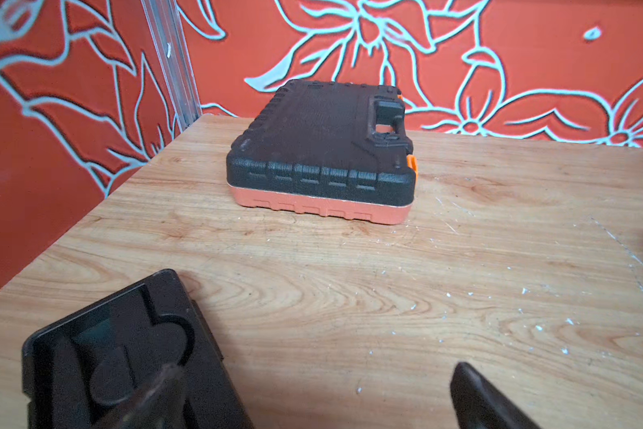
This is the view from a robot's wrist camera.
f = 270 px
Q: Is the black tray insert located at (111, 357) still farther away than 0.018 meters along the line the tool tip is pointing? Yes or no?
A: yes
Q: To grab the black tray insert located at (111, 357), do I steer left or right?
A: left
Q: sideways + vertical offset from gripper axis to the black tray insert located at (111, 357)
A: left: 0.116 meters; down: 0.046 meters
